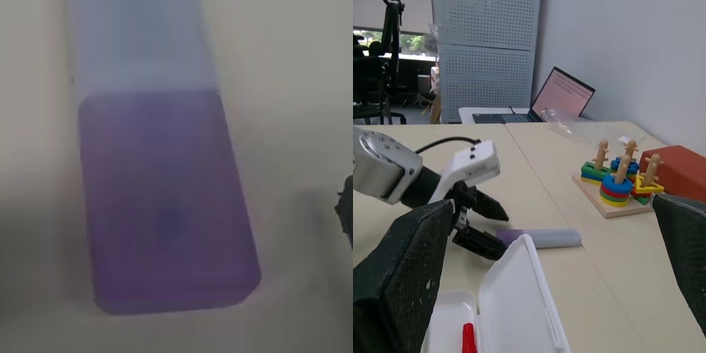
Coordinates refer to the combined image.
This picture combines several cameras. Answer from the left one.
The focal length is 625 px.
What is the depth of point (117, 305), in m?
0.101
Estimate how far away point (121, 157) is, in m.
0.109
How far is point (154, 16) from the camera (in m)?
0.127
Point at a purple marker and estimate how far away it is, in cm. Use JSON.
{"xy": [153, 67], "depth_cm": 11.9}
